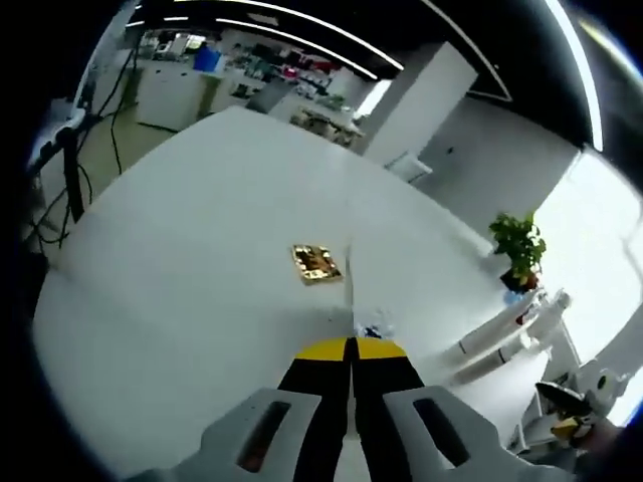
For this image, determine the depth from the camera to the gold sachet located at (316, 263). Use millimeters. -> 290 mm
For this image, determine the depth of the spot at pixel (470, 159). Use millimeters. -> 2420 mm
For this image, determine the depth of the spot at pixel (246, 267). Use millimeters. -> 224 mm
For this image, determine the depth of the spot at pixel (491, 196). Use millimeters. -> 2139 mm
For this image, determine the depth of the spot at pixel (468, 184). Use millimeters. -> 2433 mm
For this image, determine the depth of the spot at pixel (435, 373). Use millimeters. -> 249 mm
